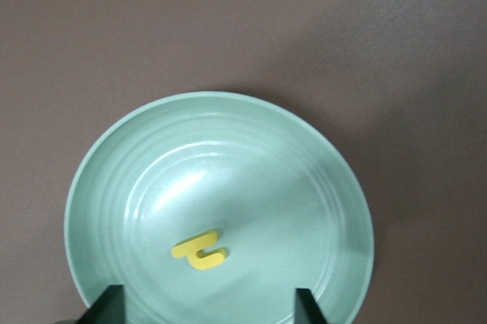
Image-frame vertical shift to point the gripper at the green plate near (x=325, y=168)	up
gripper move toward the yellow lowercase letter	11 mm to the left, 13 mm up, 59 mm forward
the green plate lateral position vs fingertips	68 mm to the right
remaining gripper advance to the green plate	33 mm
